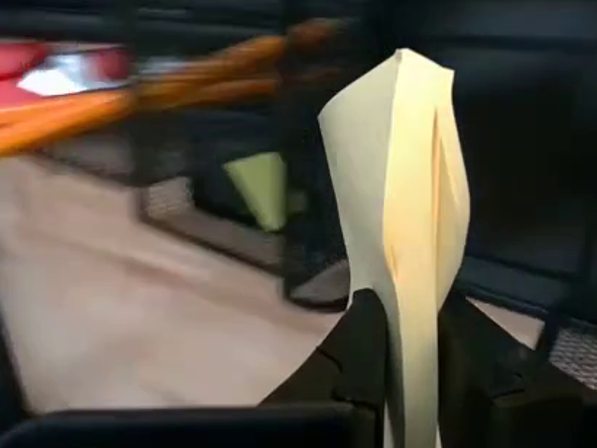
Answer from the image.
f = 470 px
pixel [587, 212] depth estimate: 0.144 m
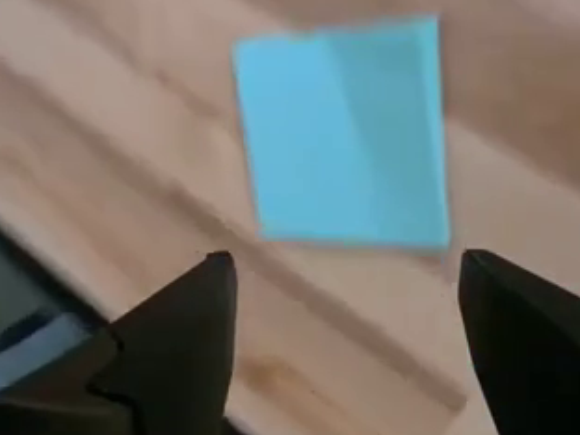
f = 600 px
pixel [56, 134] depth estimate: 0.306 m
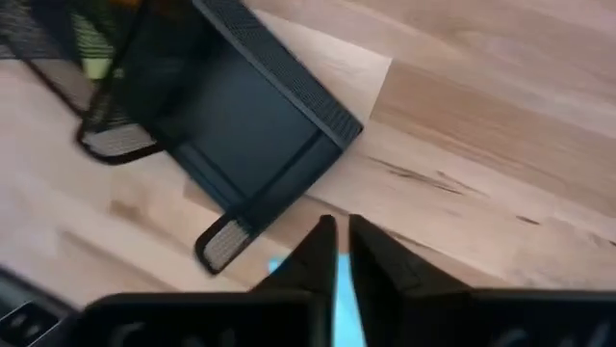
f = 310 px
pixel [554, 262] depth estimate: 0.164 m
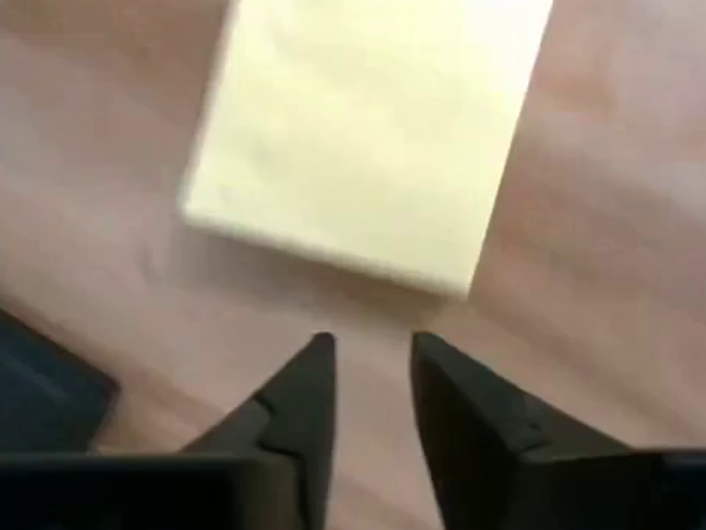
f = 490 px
pixel [223, 348] depth estimate: 0.150 m
